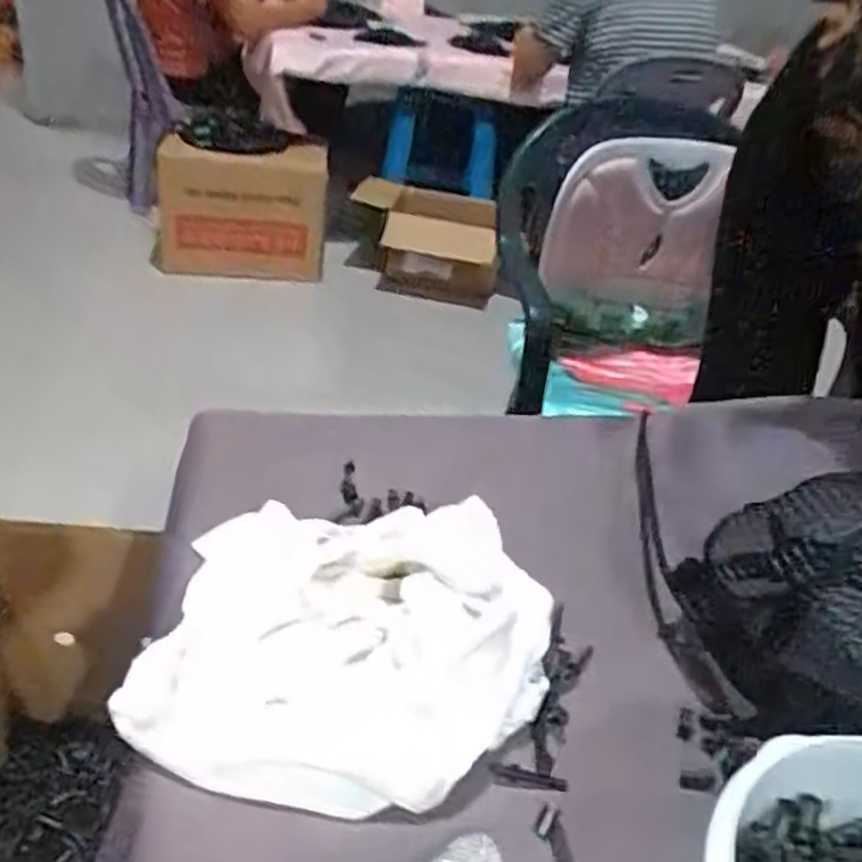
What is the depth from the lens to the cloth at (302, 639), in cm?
43.4
